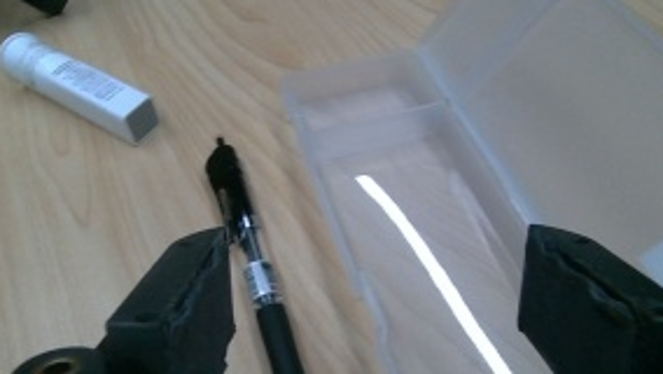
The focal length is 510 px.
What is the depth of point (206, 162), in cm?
24.2
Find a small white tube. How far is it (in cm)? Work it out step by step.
Location: (73, 82)
Edges: (68, 106), (88, 66)
Apparent size = sqrt((88 - 68)^2 + (106 - 66)^2) = 45 px
Physical size ≈ 2.2 cm
Distance = focal length * physical size / apparent size = 510 * 2.2 / 45 = 24.9 cm
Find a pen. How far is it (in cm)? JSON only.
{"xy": [225, 176], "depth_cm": 22.3}
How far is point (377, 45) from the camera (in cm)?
29.1
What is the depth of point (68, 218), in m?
0.225
